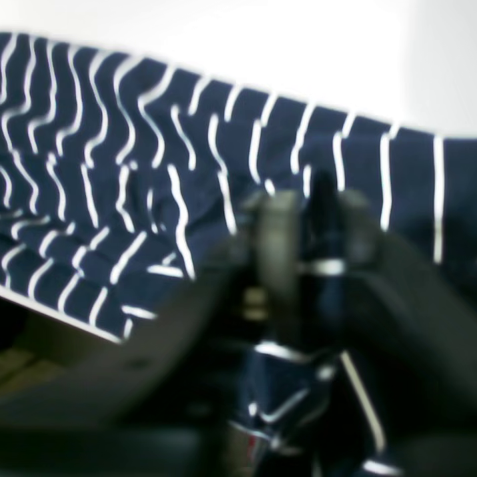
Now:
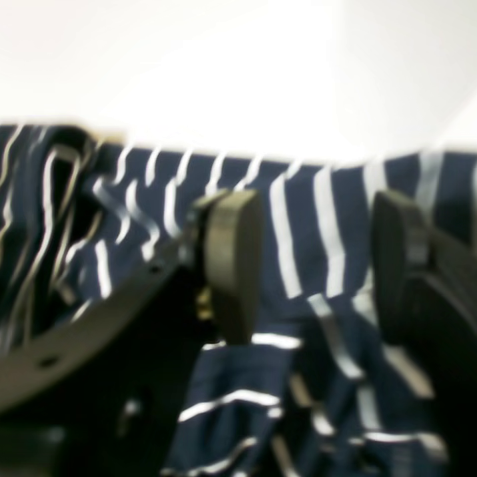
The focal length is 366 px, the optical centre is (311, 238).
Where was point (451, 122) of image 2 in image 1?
out of view
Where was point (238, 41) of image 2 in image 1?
out of view
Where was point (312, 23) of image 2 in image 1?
out of view
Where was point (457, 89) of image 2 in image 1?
out of view
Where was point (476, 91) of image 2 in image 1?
out of view
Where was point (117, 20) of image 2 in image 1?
out of view
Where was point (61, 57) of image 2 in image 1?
out of view
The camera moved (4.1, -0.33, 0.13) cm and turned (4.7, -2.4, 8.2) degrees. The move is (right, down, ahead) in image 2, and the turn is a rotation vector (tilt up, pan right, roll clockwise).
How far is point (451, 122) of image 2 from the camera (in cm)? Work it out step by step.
Match in image 1: out of view, so can't triangulate
Depth by eye ~ 19.2 cm
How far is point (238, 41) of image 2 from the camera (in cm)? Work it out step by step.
Match in image 1: out of view, so can't triangulate
Depth by eye ~ 23.4 cm
